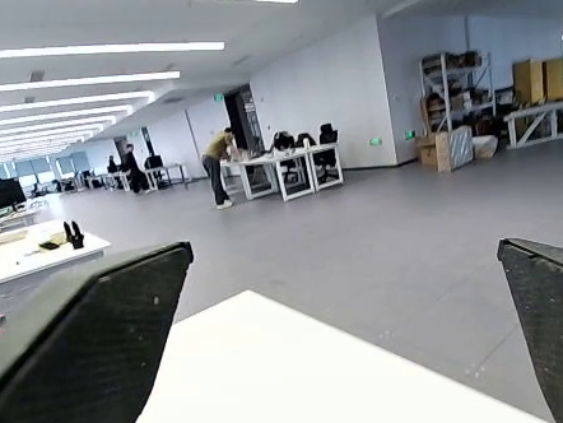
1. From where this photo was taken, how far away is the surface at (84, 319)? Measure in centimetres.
6.6 cm
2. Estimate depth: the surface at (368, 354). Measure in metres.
0.547 m
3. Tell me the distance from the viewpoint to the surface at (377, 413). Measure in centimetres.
43.1 cm
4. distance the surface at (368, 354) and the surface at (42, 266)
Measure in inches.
51.8 in
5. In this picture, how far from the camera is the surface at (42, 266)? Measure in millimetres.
1463 mm
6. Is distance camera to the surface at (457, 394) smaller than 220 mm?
no
